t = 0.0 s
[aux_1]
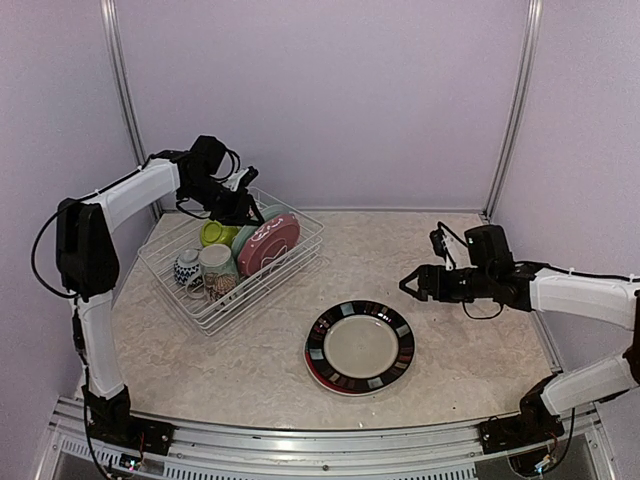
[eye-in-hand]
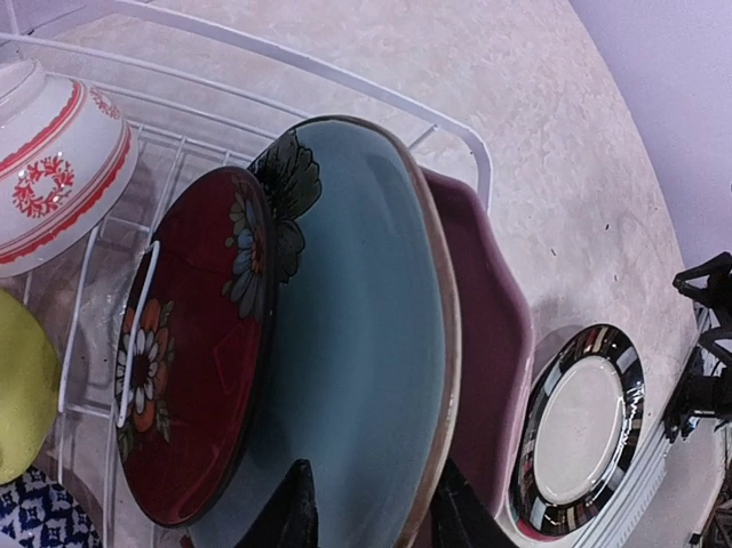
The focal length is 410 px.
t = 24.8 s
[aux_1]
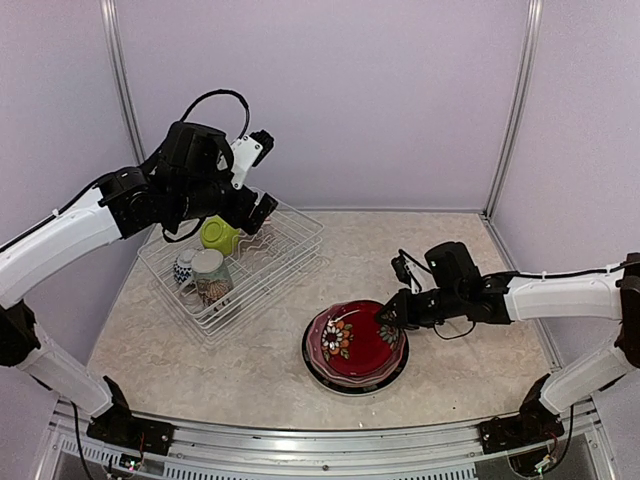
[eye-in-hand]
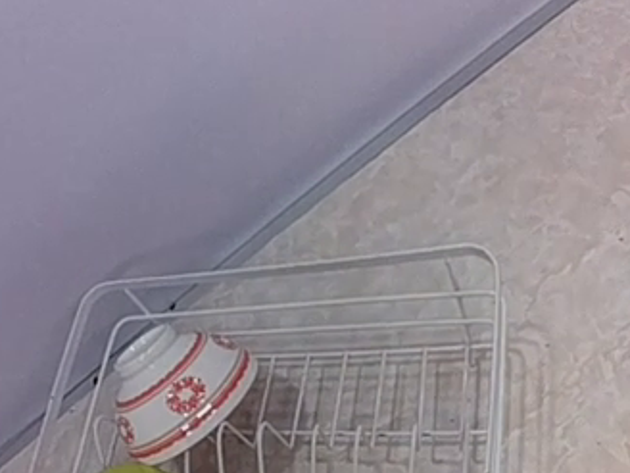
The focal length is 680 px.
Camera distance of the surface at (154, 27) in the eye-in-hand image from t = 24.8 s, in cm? 47.7 centimetres
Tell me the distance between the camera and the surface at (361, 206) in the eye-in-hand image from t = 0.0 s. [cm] 11.4 centimetres
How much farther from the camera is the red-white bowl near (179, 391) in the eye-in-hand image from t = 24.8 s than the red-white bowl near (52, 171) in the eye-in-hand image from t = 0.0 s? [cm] 29.4 centimetres
